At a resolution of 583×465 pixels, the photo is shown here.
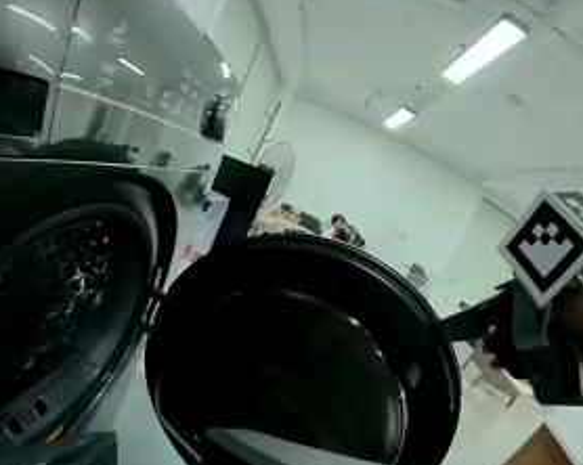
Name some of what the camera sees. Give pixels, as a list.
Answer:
- open door (300,369)

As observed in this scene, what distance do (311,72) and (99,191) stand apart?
4994 mm

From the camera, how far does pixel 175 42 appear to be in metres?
0.221

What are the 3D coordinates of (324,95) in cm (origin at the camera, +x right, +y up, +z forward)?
(59.4, 216.5, 518.7)

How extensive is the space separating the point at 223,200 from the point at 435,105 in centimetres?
341.5

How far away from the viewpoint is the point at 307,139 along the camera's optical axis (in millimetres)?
5479

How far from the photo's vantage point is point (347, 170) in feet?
18.069

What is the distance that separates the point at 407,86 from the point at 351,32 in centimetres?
101.4

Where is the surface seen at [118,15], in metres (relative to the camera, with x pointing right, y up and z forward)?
(-0.087, 0.131, 0.150)

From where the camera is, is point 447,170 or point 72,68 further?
point 447,170

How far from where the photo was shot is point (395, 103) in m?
4.478

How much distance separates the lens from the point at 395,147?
17.679 feet

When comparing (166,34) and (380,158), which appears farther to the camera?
(380,158)

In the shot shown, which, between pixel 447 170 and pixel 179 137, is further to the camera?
pixel 447 170

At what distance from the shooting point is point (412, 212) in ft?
18.143

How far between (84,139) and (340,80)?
4.885m

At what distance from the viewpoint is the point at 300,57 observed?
4251mm

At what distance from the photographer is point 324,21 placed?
3.270m
